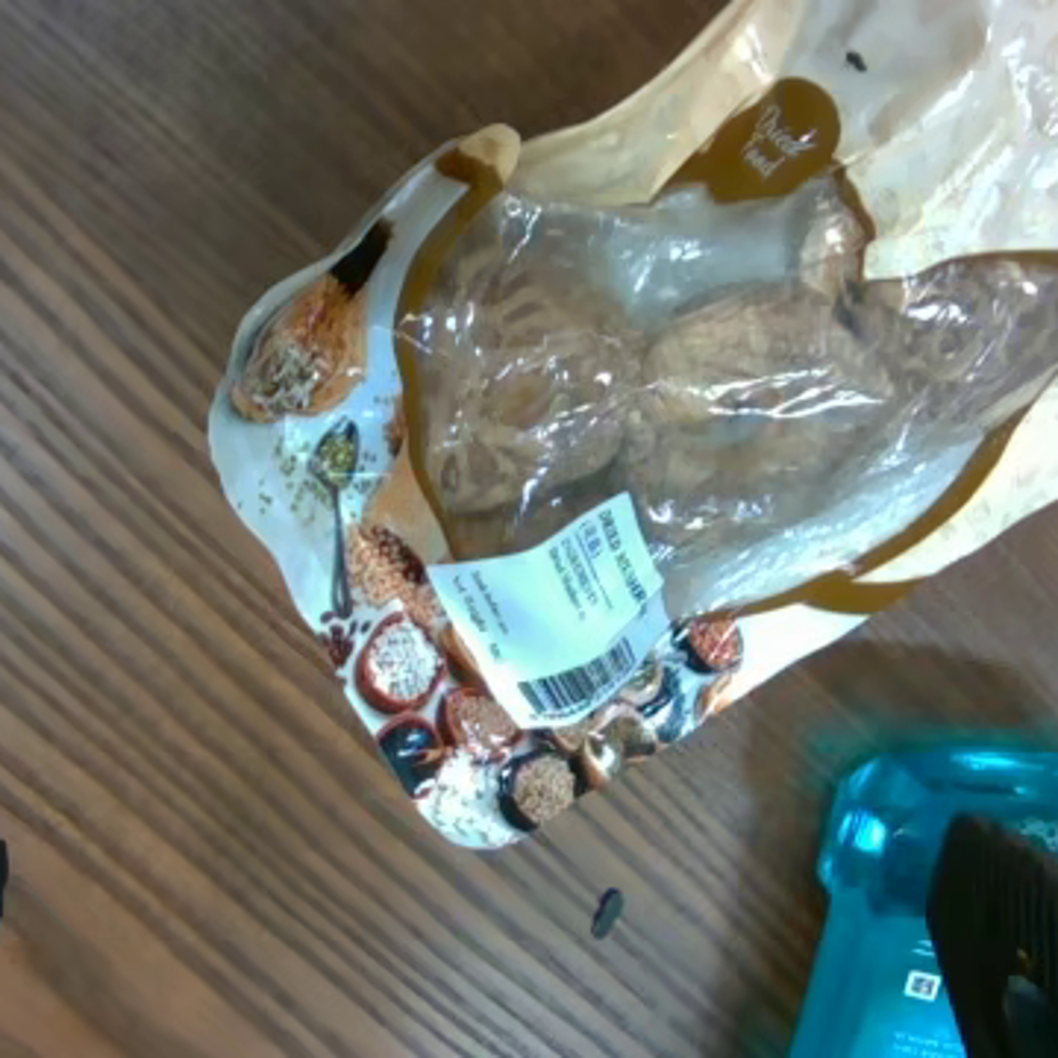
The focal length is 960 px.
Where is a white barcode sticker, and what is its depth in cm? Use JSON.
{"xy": [556, 606], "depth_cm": 17.0}
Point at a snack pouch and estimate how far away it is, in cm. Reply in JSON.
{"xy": [727, 339], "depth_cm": 15.5}
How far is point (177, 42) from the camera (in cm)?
16.4
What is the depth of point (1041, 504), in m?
0.203
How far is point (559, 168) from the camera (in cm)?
15.8
